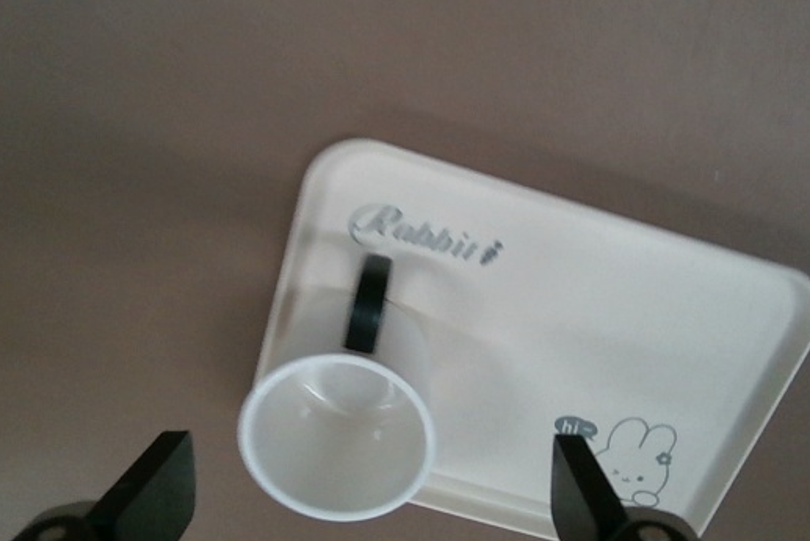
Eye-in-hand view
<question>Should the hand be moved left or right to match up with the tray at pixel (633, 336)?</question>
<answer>right</answer>
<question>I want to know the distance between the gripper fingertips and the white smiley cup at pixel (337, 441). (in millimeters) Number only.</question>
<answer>195</answer>
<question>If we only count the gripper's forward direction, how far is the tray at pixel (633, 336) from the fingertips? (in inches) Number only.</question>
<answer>7.8</answer>
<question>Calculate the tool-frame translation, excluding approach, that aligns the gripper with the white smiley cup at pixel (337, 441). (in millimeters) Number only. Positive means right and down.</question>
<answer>-32, 71</answer>
